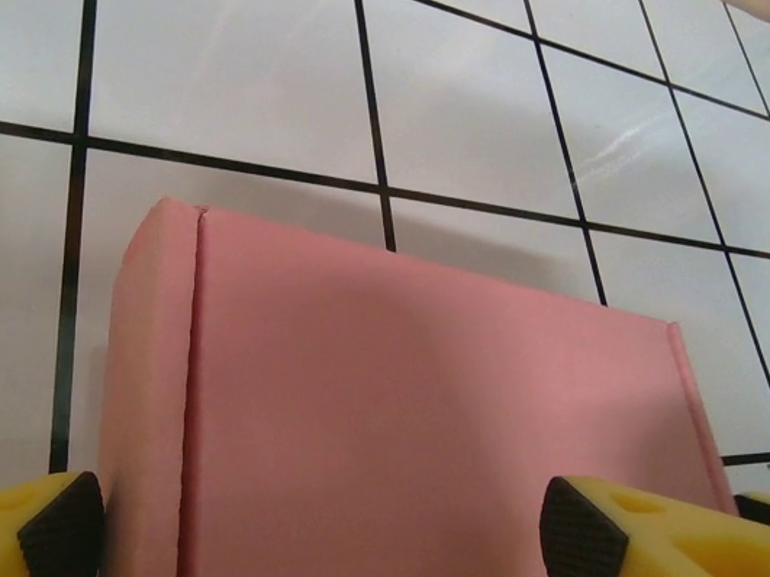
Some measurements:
Say how far the tool tip is from the pink paper box at (435, 421). I need it in mm. Reply in plain English. 30 mm away.
